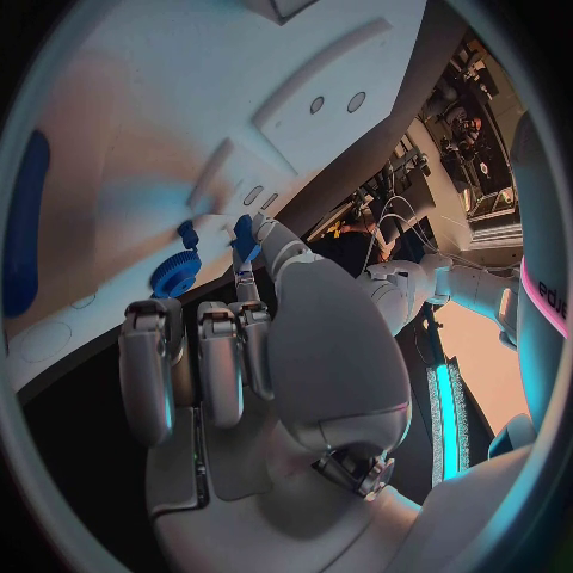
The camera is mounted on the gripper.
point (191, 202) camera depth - 10.1 cm
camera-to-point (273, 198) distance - 18.2 cm
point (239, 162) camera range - 9.7 cm
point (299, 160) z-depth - 14.1 cm
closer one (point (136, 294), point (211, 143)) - point (211, 143)
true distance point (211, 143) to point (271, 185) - 8.5 cm
